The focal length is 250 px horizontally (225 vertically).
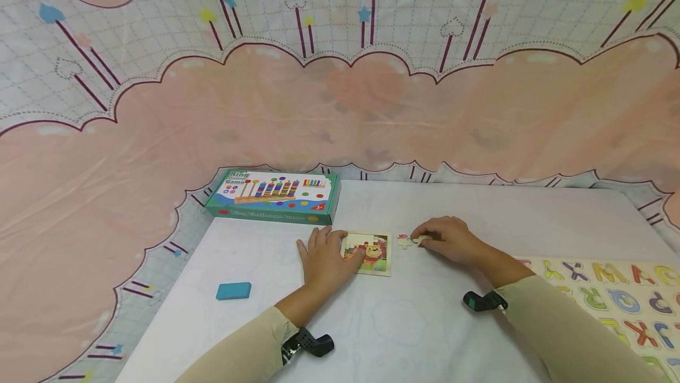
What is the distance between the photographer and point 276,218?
60.3 centimetres

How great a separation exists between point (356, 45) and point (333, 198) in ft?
1.15

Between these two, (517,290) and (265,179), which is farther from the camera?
(265,179)

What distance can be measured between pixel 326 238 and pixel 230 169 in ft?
1.18

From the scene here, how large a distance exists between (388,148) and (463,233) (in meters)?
0.26

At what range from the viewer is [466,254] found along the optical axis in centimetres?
45.4

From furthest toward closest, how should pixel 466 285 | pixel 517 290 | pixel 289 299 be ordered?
pixel 466 285 → pixel 289 299 → pixel 517 290

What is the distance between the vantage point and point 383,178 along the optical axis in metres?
0.69

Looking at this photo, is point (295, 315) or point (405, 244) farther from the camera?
point (405, 244)

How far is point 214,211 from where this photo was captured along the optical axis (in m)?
0.62

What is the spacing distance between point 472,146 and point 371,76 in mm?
289

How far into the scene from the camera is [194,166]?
0.59 metres

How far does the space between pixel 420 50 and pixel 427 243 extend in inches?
15.60

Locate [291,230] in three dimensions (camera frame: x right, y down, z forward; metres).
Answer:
(-0.132, 0.102, 0.602)

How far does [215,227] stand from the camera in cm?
62.9

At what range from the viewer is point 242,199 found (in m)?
0.61

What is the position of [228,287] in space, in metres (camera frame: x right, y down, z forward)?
(-0.230, 0.205, 0.496)

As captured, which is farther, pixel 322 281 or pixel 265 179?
pixel 265 179

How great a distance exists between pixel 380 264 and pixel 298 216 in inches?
8.67

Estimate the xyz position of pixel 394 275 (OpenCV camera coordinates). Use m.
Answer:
(0.095, 0.186, 0.510)

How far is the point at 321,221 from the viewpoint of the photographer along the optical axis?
1.952 ft

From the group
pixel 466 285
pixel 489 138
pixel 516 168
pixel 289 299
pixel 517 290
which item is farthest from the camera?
pixel 516 168

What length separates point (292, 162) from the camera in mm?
682
